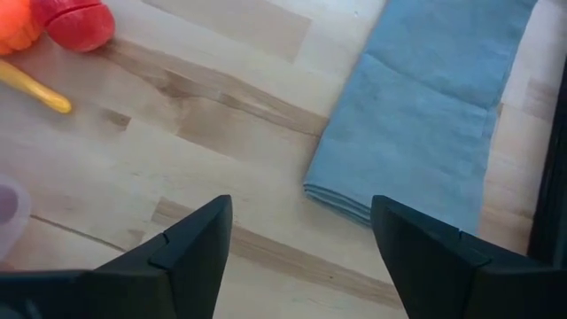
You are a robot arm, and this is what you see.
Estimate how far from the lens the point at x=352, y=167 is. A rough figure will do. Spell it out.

Twenty-one centimetres.

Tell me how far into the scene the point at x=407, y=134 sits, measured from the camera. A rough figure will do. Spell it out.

Twenty-three centimetres.

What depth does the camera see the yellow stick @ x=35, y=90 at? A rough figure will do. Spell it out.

Twenty centimetres.

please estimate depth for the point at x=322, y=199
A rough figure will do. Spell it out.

Twenty-one centimetres.

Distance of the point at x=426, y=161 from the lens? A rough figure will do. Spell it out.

Twenty-two centimetres.

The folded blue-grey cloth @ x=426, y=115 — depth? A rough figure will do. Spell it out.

Twenty-three centimetres.

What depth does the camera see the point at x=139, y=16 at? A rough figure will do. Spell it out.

Twenty-two centimetres.

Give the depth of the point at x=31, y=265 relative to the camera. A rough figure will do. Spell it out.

Nineteen centimetres.

